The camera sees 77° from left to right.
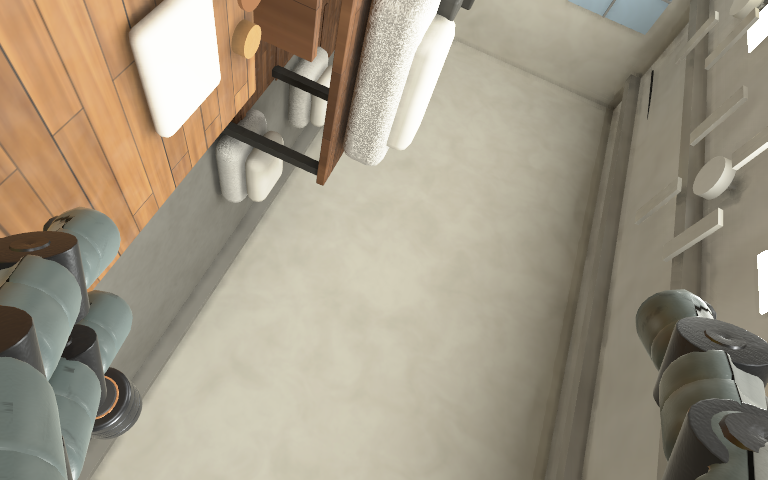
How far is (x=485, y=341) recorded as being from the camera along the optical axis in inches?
160.82

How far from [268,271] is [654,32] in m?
4.559

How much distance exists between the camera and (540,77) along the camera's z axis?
5.910 meters

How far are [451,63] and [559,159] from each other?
168.5 cm

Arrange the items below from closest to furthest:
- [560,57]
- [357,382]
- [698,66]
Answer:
[357,382], [698,66], [560,57]

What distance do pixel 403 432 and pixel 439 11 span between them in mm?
2824

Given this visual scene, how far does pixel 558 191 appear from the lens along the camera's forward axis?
5076 mm

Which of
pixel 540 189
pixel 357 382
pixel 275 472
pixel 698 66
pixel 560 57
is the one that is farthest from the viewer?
pixel 560 57

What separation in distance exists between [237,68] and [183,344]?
3007 millimetres

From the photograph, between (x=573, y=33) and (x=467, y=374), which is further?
(x=573, y=33)

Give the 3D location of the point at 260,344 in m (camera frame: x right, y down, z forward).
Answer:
(-0.936, 0.792, 3.697)

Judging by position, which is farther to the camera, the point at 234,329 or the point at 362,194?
the point at 362,194

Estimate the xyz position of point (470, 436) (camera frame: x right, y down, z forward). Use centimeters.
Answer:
(65.3, 148.3, 368.2)

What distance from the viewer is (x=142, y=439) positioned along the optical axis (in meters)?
3.239

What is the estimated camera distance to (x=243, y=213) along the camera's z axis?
13.391 feet

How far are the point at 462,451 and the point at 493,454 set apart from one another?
0.243m

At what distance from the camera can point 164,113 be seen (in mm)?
800

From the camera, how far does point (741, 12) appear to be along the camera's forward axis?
3.543 m

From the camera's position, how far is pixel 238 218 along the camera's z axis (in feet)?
13.172

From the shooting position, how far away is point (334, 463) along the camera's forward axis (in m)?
3.404

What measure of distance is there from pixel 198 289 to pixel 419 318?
1.770m

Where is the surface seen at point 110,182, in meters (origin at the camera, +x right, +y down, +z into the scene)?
(-0.447, -0.094, 0.798)

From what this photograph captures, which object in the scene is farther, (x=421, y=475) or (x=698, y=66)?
(x=698, y=66)
